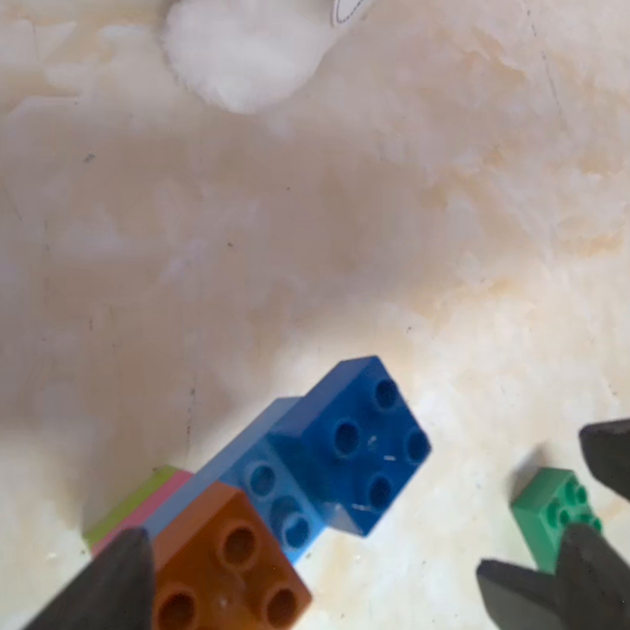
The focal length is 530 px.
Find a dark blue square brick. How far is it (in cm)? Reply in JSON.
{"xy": [353, 444], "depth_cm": 13.3}
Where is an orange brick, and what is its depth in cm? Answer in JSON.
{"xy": [231, 595], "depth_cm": 11.4}
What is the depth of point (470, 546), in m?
0.242
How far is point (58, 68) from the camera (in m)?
0.195
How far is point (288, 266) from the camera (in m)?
0.226
